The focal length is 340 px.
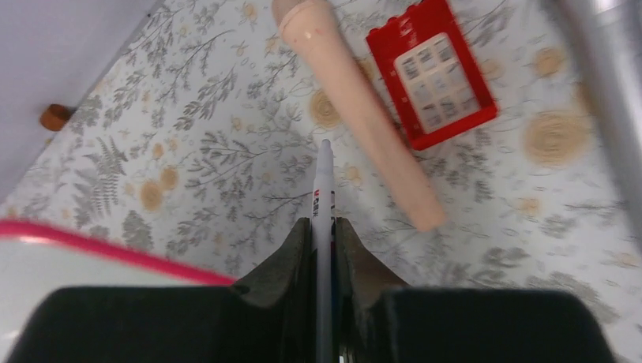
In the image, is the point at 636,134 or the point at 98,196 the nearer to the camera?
the point at 636,134

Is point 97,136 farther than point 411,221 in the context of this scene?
Yes

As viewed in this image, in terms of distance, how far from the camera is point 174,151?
409mm

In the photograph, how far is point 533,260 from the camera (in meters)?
0.251

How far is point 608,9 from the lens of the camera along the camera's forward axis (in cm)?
19.9

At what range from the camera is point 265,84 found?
0.348 metres

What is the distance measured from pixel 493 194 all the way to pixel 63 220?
0.587 meters

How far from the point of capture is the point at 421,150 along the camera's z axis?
275mm

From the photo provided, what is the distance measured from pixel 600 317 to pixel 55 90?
645mm

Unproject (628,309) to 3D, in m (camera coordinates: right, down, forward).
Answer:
(0.210, 0.088, 0.228)

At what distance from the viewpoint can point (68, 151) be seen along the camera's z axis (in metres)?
0.504

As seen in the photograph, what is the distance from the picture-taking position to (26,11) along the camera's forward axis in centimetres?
36.2

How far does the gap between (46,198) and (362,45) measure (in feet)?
1.786

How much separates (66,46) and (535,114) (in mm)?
512

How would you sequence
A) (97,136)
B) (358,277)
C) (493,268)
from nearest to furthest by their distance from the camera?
(358,277)
(493,268)
(97,136)

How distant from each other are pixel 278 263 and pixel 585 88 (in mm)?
255

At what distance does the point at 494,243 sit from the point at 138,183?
1.353 feet

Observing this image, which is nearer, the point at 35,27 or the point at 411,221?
the point at 411,221

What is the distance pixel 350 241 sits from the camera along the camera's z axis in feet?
0.355

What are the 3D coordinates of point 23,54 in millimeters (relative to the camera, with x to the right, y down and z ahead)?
(-348, -149, 400)

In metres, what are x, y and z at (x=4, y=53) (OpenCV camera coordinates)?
(-0.358, -0.145, 0.388)

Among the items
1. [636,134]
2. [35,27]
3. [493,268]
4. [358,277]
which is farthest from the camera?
[35,27]

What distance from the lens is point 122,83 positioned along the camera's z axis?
0.444 meters
